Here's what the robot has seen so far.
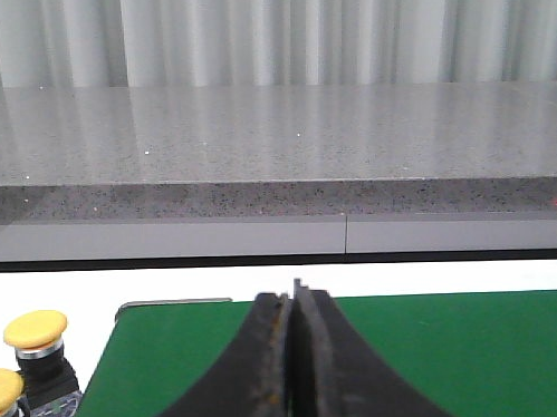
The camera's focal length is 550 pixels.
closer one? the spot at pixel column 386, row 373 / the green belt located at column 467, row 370 In this photo, of the spot at pixel column 386, row 373 and the green belt located at column 467, row 370, the one closer to the camera is the spot at pixel column 386, row 373.
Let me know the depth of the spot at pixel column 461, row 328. The spot at pixel column 461, row 328 has a depth from the camera of 36 centimetres.
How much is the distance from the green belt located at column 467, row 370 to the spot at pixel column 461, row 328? Measured in 3D, the distance from the green belt located at column 467, row 370 to the spot at pixel column 461, row 328 is 4 centimetres.
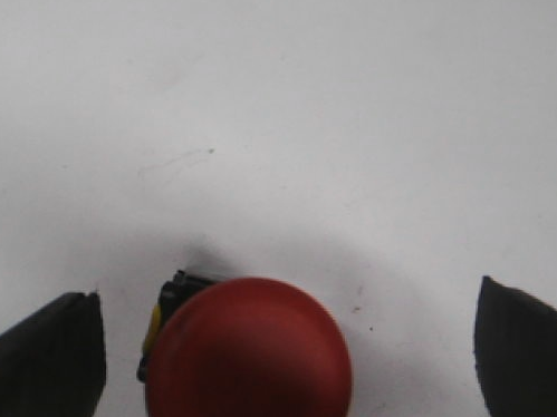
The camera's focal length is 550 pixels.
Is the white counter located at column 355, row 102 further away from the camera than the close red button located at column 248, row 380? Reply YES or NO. YES.
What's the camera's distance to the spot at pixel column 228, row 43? The picture puts the spot at pixel column 228, row 43 at a depth of 18 centimetres.
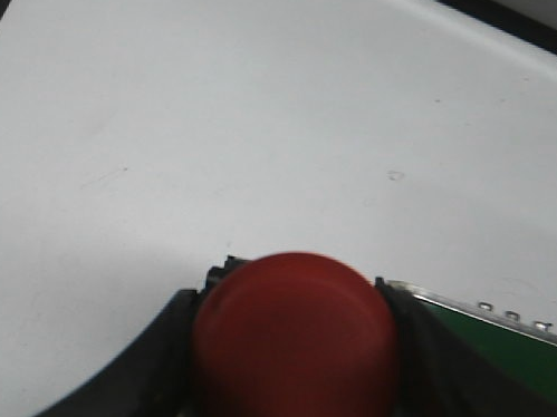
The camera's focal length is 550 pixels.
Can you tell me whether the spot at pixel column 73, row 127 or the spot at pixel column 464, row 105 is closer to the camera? In this photo, of the spot at pixel column 73, row 127 and the spot at pixel column 464, row 105, the one closer to the camera is the spot at pixel column 73, row 127.
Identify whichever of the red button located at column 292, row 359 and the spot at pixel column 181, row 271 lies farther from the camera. Between the red button located at column 292, row 359 and the spot at pixel column 181, row 271, the one lying at greater depth is the spot at pixel column 181, row 271.
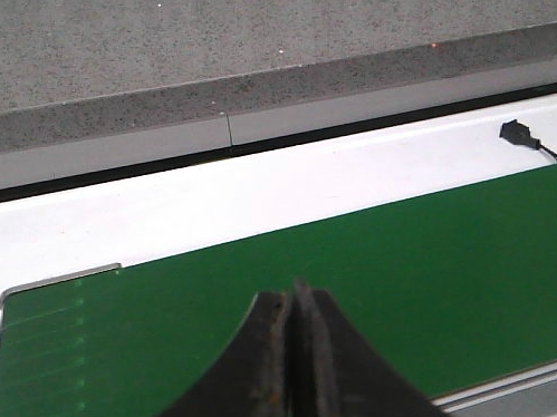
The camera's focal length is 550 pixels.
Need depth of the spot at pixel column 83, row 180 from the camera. The picture puts the spot at pixel column 83, row 180 at a depth of 56 centimetres.
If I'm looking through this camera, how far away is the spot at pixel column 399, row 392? The distance from the camera to the spot at pixel column 399, row 392 is 7 centimetres.
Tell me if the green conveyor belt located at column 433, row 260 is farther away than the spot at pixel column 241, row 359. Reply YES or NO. YES.
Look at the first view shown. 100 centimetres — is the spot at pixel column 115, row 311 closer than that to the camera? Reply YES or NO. YES.
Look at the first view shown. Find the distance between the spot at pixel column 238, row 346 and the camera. The depth of the spot at pixel column 238, row 346 is 9 centimetres.
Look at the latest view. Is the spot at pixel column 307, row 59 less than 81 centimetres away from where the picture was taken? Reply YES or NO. YES.
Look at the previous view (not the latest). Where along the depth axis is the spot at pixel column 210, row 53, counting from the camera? By my estimate, the spot at pixel column 210, row 53 is 32 centimetres from the camera.
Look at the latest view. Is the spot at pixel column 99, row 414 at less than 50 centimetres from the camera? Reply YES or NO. YES.
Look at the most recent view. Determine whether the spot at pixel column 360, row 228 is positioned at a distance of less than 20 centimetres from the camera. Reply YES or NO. NO.
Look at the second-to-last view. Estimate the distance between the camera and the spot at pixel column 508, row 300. Along the camera's viewing axis, the spot at pixel column 508, row 300 is 32 centimetres out.
